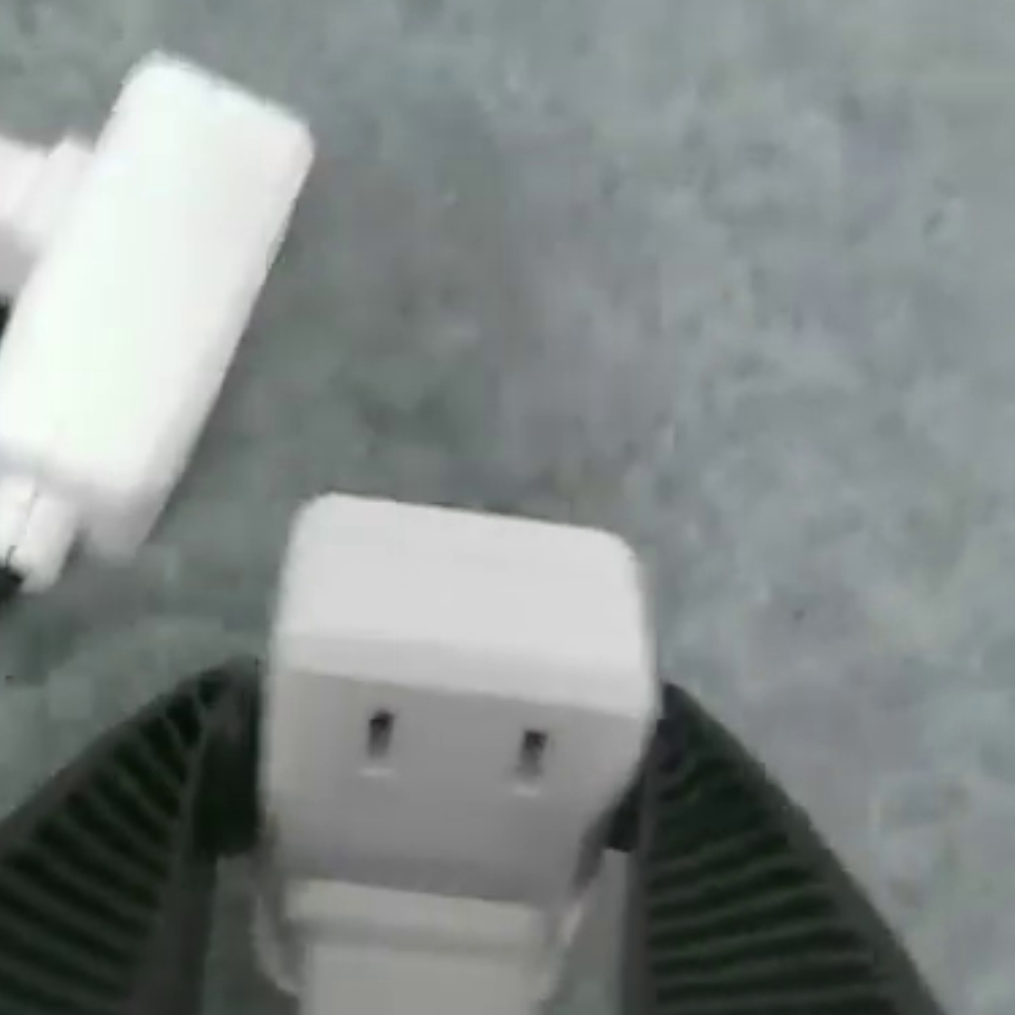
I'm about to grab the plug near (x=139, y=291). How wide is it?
Something like 22 mm.
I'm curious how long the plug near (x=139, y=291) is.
60 mm or so.
